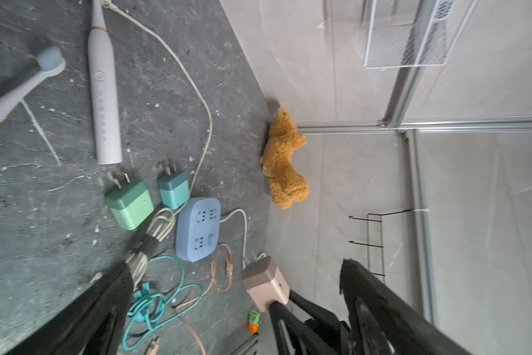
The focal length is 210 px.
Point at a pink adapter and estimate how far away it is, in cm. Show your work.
Location: (265, 282)
Edges: (248, 294), (283, 275)
Size in the image = √((283 - 248)² + (294 - 275)²) = 40 px
Actual size ≈ 4.4 cm
Depth = focal length · actual size / size in the image = 210 · 4.4 / 40 = 23.1 cm
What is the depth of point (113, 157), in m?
0.240
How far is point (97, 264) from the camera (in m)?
0.246
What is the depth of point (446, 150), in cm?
69.9
